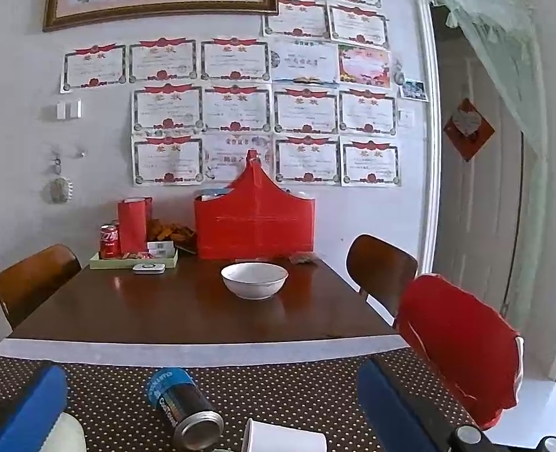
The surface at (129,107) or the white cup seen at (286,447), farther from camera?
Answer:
I'd go with the surface at (129,107).
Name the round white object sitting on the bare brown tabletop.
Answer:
a bowl
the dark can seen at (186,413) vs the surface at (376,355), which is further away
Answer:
Looks like the surface at (376,355).
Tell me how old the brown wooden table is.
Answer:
The table's age can't be told from the photo.
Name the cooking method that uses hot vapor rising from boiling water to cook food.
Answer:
steaming
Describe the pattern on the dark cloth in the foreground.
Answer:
small light polka dots
